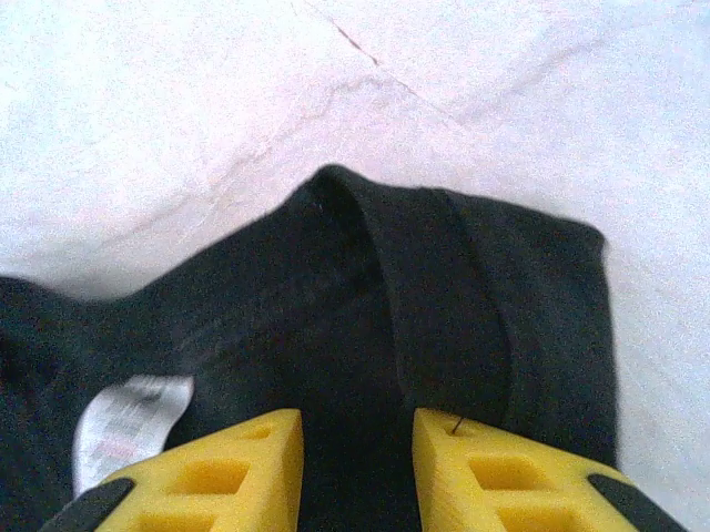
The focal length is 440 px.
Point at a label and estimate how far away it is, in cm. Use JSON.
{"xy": [128, 427], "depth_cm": 11.3}
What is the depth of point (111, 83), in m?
0.16
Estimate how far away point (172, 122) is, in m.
0.15
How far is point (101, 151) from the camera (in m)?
0.16
